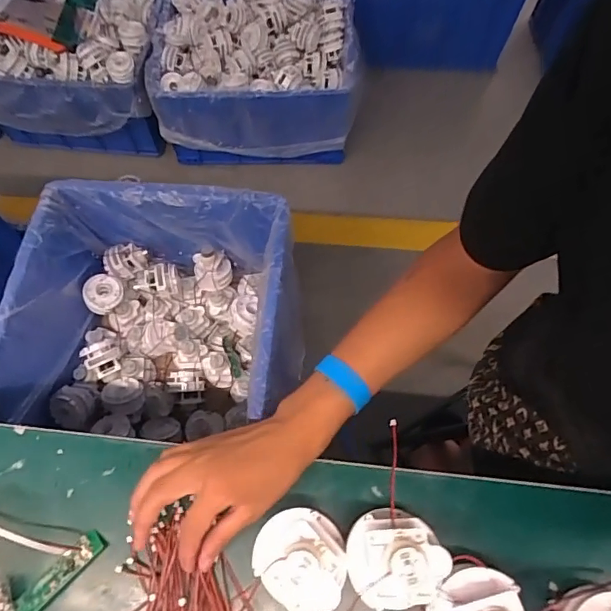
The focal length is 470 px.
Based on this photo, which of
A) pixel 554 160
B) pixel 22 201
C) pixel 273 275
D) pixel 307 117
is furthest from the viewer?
pixel 22 201

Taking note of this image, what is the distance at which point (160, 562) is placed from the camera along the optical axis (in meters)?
0.38

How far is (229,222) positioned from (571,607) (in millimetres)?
656

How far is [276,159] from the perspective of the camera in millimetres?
1427

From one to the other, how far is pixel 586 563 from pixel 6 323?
0.74 metres

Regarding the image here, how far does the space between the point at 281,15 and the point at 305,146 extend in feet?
1.18

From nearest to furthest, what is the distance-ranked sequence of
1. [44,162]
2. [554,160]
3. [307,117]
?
1. [554,160]
2. [307,117]
3. [44,162]

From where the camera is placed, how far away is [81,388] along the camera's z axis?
2.602 feet

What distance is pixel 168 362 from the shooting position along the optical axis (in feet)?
2.97

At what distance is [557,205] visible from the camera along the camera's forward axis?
38.2 cm

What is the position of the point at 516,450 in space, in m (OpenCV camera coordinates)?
(0.216, 0.149, 0.501)

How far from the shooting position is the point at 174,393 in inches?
33.22

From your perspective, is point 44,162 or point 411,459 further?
point 44,162

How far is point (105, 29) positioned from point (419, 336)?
143.2cm

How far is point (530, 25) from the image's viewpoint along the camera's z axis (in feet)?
4.71

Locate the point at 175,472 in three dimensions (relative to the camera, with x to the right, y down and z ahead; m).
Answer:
(-0.104, 0.134, 0.367)

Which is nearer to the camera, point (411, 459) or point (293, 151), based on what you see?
point (411, 459)

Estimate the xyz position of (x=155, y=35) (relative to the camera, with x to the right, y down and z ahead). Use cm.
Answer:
(-42.9, -76.9, 130.9)

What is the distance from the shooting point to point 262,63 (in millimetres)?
1311

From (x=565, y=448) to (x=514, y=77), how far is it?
4.687ft

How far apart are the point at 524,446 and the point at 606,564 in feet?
0.40

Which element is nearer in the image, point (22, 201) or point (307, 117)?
point (307, 117)

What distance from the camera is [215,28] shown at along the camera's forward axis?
1.30 meters
